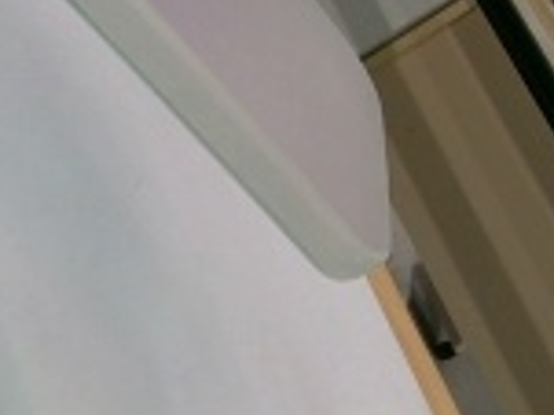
Is pixel x=475, y=354 more remote from the camera than pixel x=115, y=269?
Yes
Is pixel x=192, y=167 nearer than 2 ft to the camera or not?
Yes
Pixel x=486, y=273 from pixel x=475, y=354, distance, in feet?
0.5 ft
